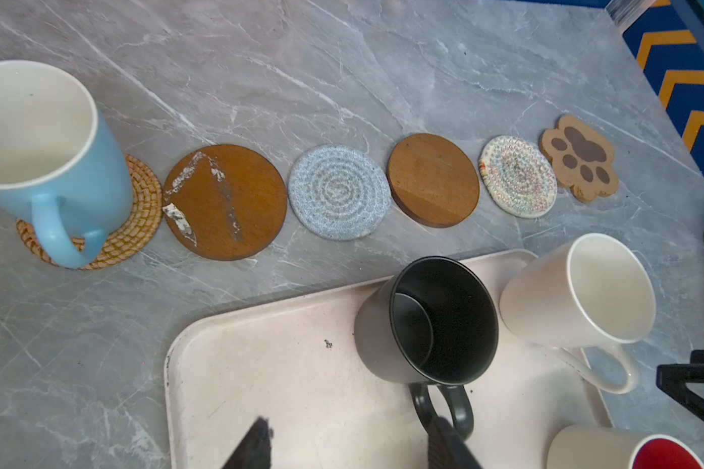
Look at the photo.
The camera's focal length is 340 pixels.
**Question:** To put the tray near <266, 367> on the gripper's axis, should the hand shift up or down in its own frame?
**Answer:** Move the gripper down.

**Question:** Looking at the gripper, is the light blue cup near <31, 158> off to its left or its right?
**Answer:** I'm going with left.

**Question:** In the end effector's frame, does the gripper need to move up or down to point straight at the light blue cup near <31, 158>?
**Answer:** Shift up.

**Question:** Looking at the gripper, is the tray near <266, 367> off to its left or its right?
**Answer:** I'm going with left.

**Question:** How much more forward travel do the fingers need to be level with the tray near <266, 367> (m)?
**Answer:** About 0.15 meters along the axis.

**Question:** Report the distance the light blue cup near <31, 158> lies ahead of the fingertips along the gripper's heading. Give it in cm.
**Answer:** Estimated 19 centimeters.

